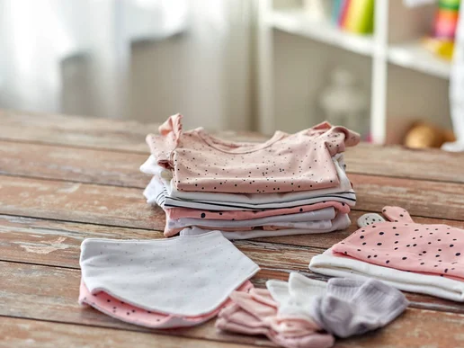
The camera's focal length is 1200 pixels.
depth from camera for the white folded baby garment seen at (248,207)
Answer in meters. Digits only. 1.19
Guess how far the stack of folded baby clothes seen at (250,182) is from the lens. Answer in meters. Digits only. 1.20
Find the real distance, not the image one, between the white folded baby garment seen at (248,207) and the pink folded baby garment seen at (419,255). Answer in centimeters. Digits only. 18
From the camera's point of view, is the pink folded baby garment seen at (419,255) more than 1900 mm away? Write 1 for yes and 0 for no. 0
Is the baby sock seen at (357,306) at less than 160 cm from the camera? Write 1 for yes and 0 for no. 1
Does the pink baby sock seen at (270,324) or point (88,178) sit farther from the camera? point (88,178)
